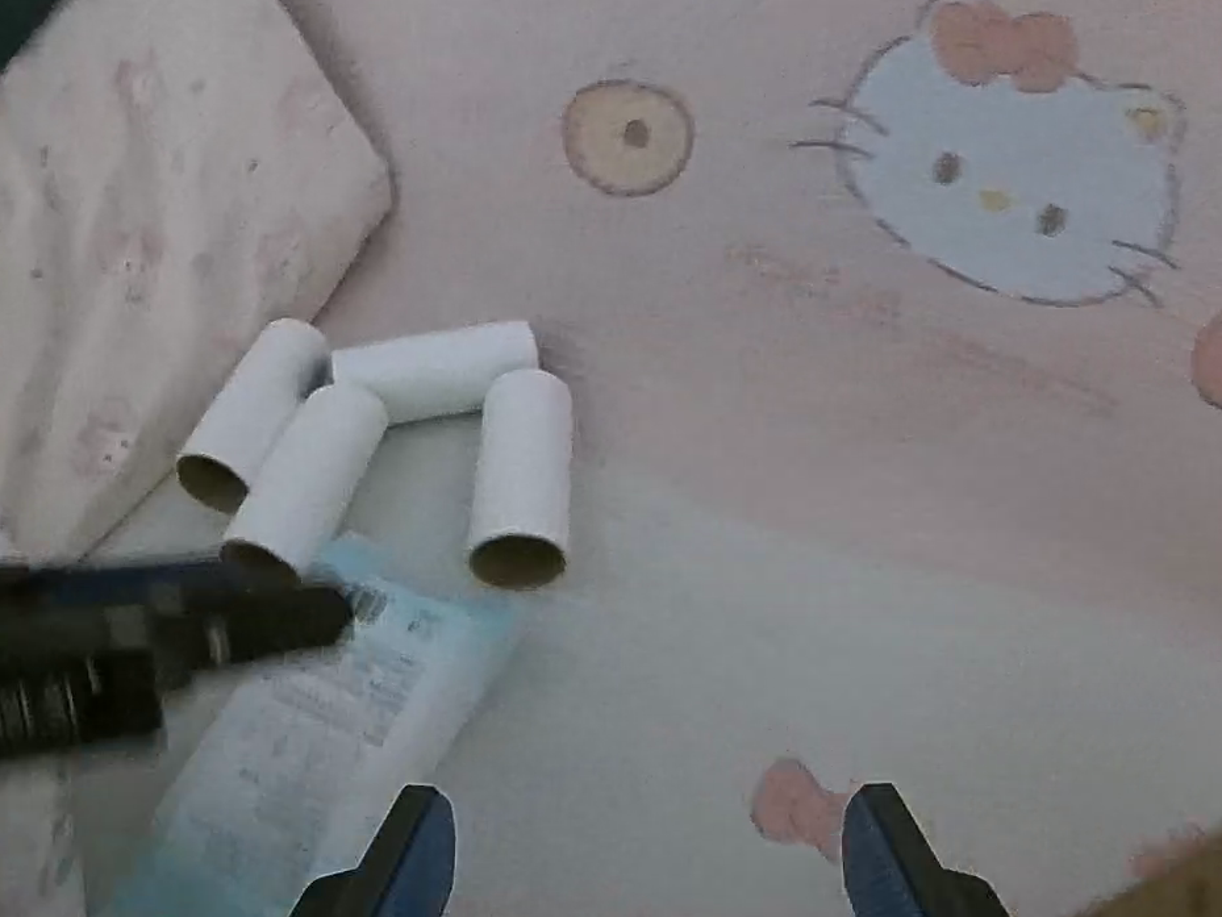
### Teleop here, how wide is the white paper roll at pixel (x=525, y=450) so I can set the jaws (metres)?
0.041m

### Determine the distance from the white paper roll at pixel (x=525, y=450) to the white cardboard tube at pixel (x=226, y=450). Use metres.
0.138m

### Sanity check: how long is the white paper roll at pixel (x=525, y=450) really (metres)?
0.104m

